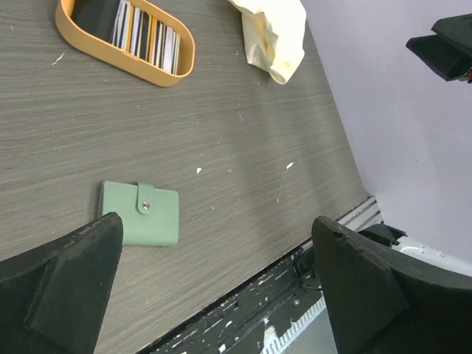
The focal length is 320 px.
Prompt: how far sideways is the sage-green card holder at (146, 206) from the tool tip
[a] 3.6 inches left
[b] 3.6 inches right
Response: [a] 3.6 inches left

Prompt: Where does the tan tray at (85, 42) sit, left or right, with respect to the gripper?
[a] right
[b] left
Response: [b] left

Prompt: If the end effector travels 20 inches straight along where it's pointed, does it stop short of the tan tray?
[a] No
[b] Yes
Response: [a] No

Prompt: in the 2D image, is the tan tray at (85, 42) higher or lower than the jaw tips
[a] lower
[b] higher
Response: [b] higher

